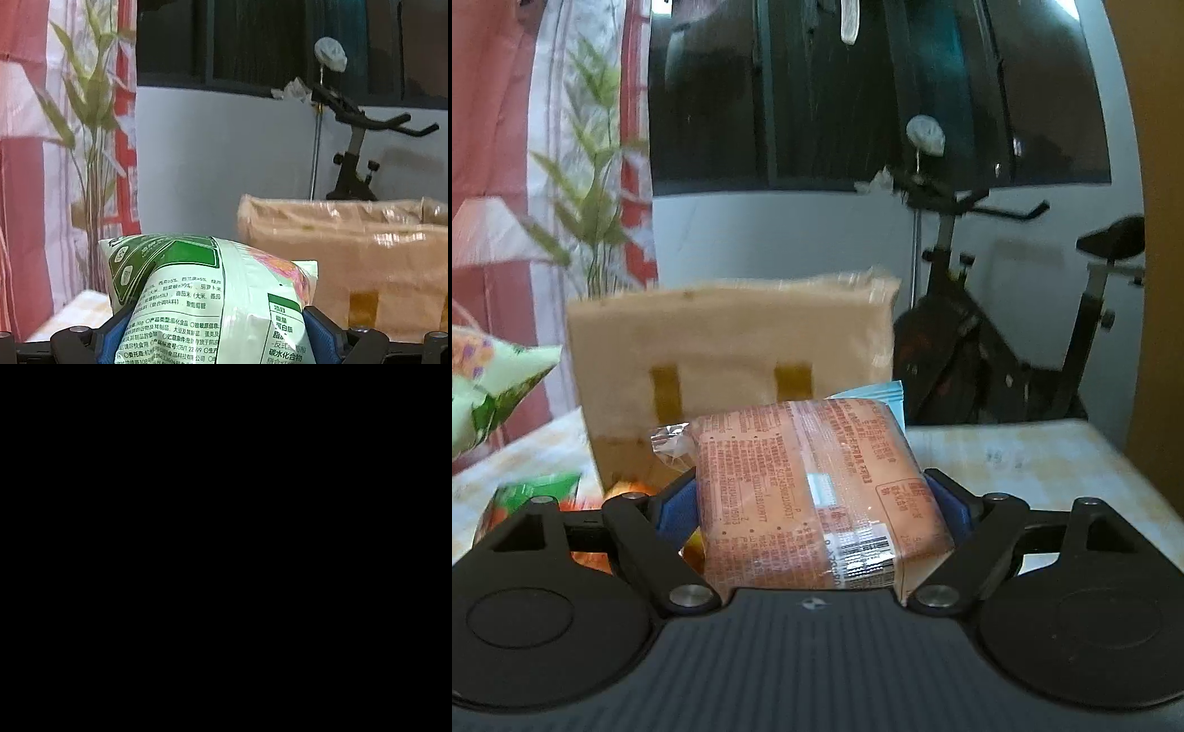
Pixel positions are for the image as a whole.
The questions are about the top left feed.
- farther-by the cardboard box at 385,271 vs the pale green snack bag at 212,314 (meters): 0.19
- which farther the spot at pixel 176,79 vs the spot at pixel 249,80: spot at pixel 249,80
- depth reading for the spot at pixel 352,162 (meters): 1.43
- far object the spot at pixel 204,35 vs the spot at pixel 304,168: spot at pixel 304,168
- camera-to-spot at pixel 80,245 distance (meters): 0.69
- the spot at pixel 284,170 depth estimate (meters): 1.73
